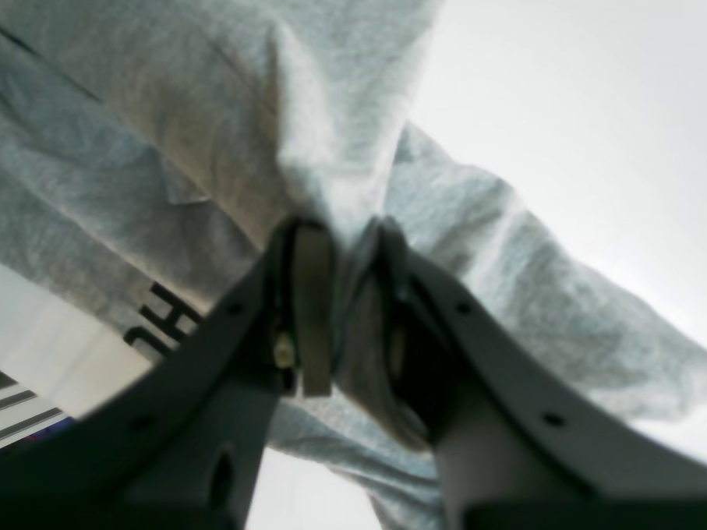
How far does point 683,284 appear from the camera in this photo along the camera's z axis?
0.178 m

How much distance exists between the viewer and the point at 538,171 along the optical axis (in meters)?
0.188

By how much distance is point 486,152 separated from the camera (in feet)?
0.629

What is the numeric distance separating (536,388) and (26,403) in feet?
1.270

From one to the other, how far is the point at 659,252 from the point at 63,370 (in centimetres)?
28.8

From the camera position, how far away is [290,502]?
8.16 inches

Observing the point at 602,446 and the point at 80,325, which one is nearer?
the point at 602,446

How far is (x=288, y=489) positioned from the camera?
8.15 inches

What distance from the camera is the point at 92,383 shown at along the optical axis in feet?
0.706

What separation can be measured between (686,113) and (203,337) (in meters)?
0.208

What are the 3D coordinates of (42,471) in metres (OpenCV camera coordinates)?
(-0.035, 0.024, 0.048)

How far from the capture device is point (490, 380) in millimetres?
64

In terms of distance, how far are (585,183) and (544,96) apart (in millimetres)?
42

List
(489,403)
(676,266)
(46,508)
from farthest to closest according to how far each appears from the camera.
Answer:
(676,266) → (489,403) → (46,508)

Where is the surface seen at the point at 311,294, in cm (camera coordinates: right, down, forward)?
(-0.9, 0.6, 9.3)

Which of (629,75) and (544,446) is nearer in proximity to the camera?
(544,446)

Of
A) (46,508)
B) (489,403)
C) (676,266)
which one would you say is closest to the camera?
(46,508)

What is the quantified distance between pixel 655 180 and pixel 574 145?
36 mm

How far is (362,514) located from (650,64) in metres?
0.236

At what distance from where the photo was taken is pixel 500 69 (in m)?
0.188

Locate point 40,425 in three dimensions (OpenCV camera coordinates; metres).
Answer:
(-0.252, 0.129, 0.337)

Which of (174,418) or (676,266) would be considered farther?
(676,266)

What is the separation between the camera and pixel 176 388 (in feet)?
0.207
